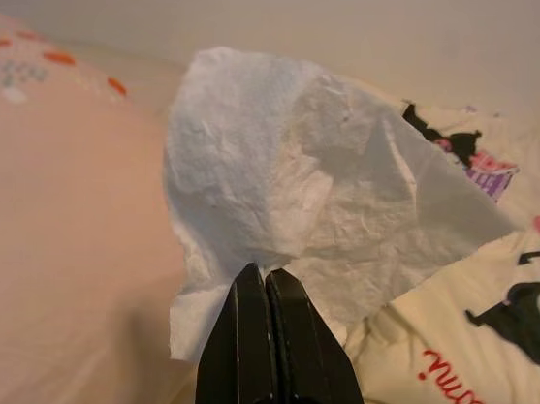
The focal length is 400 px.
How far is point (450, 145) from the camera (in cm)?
80.6
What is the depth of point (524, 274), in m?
0.481
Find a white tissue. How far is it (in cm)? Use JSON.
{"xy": [298, 173], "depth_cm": 10.9}
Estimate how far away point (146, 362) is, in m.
0.280
